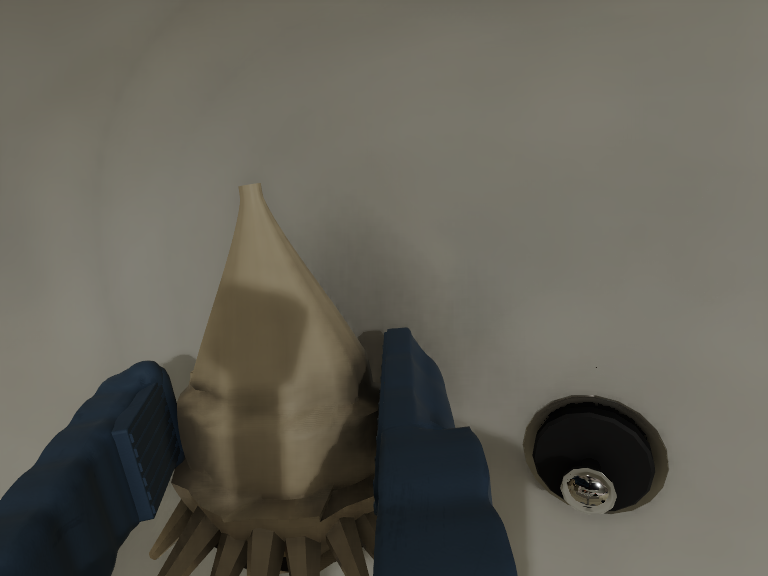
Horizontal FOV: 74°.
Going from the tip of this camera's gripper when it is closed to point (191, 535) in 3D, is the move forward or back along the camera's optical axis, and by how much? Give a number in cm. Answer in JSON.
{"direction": "back", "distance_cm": 3.1}

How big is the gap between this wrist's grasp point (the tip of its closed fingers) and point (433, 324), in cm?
4.1

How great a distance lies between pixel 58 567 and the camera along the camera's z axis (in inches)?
4.29

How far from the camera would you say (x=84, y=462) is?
13.1 cm

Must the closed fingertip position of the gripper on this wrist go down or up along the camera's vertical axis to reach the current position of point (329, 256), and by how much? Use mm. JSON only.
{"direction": "up", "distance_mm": 47}

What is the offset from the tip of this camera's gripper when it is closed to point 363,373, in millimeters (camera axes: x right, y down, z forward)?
(-9, -2, -13)

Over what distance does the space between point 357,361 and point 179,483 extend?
2.85 inches

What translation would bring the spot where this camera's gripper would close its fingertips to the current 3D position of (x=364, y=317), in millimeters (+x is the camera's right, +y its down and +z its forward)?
(-11, -18, 46)

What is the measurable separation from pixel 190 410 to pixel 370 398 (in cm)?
6.0

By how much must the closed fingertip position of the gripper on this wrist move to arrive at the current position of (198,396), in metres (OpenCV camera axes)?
(-0.064, 0.004, -0.020)

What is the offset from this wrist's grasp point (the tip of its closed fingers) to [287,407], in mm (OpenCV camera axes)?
(-31, 5, -34)

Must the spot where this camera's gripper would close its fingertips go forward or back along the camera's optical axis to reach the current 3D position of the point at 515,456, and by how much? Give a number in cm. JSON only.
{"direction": "forward", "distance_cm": 3.5}

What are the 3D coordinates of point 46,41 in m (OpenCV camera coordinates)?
(-0.126, -0.092, 0.190)

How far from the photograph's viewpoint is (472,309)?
0.214m

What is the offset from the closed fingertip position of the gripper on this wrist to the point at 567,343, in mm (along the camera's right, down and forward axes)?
(71, -10, 10)

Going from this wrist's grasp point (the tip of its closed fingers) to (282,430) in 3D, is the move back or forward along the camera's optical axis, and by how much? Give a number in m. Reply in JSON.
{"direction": "back", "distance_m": 0.038}

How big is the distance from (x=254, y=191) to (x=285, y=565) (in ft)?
0.407

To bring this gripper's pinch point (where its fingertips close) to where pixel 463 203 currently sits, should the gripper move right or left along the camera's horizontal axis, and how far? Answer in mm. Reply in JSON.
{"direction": "right", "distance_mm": 30}

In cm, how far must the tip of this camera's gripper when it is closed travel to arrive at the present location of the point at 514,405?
6.4

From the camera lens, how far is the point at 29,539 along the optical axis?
103 millimetres
